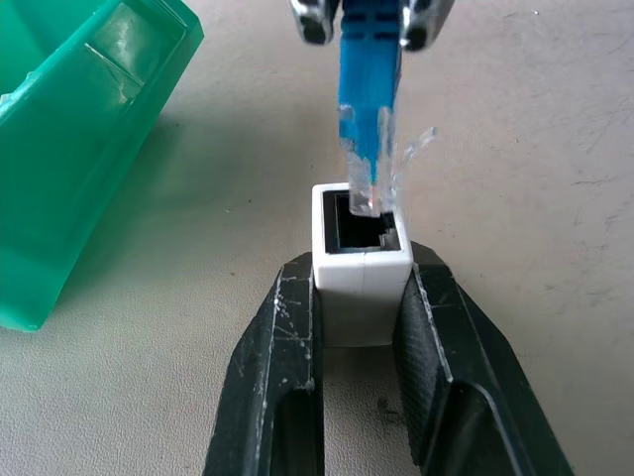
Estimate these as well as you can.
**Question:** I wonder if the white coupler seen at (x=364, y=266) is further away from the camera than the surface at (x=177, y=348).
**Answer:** No.

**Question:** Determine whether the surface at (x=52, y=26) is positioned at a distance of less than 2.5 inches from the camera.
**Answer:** No.

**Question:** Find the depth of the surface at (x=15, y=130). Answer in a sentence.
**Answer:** As far as I can tell, the surface at (x=15, y=130) is 3.3 inches from the camera.

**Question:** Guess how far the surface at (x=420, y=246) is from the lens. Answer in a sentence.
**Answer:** The camera is separated from the surface at (x=420, y=246) by 3.4 inches.

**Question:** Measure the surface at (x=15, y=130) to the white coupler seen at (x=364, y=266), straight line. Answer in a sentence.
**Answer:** A straight line from the surface at (x=15, y=130) to the white coupler seen at (x=364, y=266) would be 3.2 inches long.

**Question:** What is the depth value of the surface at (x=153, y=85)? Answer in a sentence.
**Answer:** The z-distance from the camera to the surface at (x=153, y=85) is 4.7 inches.

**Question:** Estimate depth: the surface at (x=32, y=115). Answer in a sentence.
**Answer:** Seen from the camera, the surface at (x=32, y=115) lies at a depth of 3.5 inches.

